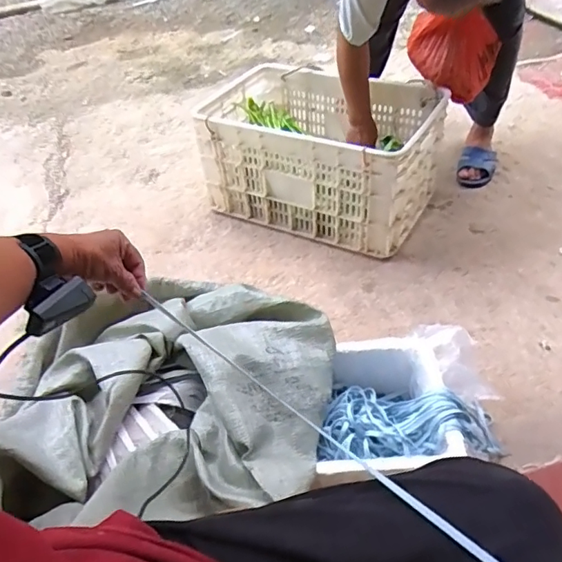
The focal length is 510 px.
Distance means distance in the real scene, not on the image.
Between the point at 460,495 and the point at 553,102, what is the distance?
1.742 m

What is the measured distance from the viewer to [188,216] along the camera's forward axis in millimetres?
1568

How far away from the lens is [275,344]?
85.2 centimetres

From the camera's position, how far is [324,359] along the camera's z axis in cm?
84.4

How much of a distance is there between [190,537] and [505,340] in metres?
0.872

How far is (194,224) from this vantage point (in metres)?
1.568

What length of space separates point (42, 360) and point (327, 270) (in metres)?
0.685

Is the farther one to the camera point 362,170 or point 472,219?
point 472,219

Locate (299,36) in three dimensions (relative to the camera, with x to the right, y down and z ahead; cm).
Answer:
(8.8, -117.8, 244.6)

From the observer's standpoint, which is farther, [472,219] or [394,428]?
[472,219]

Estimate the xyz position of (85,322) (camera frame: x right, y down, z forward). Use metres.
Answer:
(-0.375, 0.080, 0.972)

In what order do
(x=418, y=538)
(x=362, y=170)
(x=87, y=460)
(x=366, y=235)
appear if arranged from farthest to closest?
(x=366, y=235), (x=362, y=170), (x=87, y=460), (x=418, y=538)

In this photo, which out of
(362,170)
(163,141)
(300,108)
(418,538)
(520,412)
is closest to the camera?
(418,538)

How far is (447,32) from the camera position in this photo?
1.247 metres

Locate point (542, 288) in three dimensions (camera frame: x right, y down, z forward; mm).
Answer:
(609, 17, 1183)

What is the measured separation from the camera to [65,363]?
0.858 m

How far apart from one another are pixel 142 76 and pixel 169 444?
196.3 cm

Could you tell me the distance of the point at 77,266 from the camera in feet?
1.766

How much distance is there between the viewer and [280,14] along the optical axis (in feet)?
8.184

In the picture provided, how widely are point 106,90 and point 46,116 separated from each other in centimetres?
28.3

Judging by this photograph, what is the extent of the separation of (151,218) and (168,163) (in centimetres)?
30.5

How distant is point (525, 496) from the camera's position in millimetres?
393
